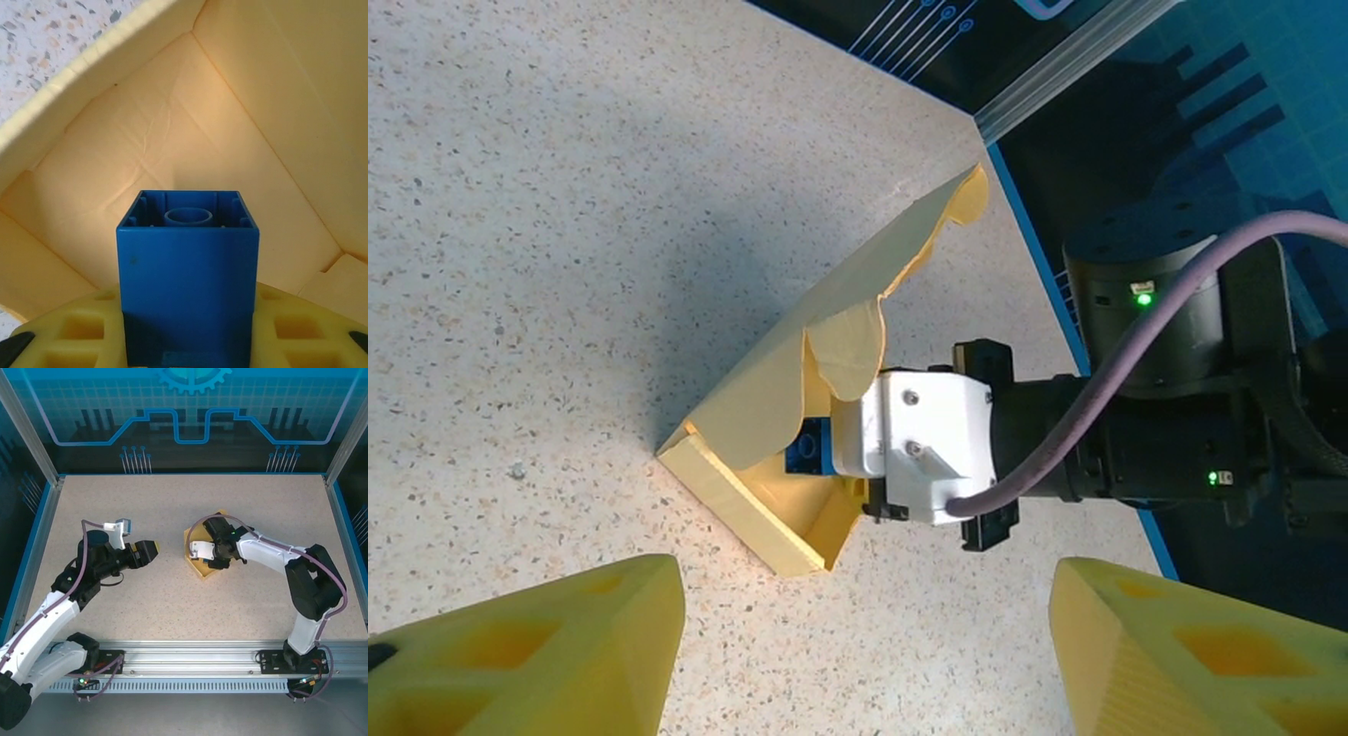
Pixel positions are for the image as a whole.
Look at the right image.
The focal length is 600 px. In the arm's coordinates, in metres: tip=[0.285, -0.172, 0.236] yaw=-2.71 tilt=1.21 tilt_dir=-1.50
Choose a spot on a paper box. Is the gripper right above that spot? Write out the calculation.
Paper box: pixel (769, 401)
Spot straight below the gripper: (479, 685)
Offset right in the image ≈ 0.050 m
Offset up in the image ≈ 0.102 m
Image right, in the arm's axes = (cos(yaw), sin(yaw)) = (cos(-2.71), sin(-2.71)) = (-0.908, -0.418)
Image up, in the arm's axes = (-sin(yaw), cos(yaw)) = (0.418, -0.908)
Move = offset right × image right + offset up × image up = 0.050 × (-0.908, -0.418) + 0.102 × (0.418, -0.908) = (-0.003, -0.114) m
Goal = tip + move = (0.285, -0.172) + (-0.003, -0.114) = (0.282, -0.286) m
Distance to move = √((-0.003)² + (-0.114)²) = 0.114 m
Lined up (within 0.02 m)? 0.114 ≥ 0.02, so no
